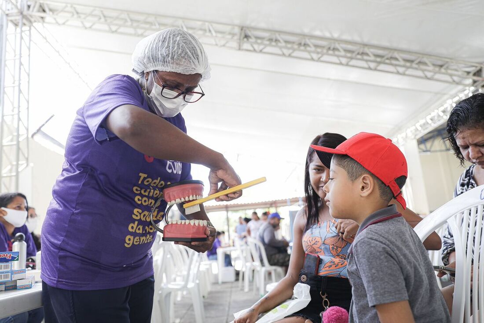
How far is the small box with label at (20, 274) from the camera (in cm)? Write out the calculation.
Opposite edges: (11, 274), (26, 274)
Physical span ≈ 5.4 cm
Apparent span = 26 - 11 = 15 px
Focal length ≈ 370 px
Depth = focal length · physical span / apparent span = 370 · 5.4 / 15 = 133.2 cm
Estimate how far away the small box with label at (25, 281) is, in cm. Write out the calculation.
Opposite edges: (16, 282), (35, 282)
Physical span ≈ 6.8 cm
Apparent span = 35 - 16 = 19 px
Depth = focal length · physical span / apparent span = 370 · 6.8 / 19 = 132.4 cm
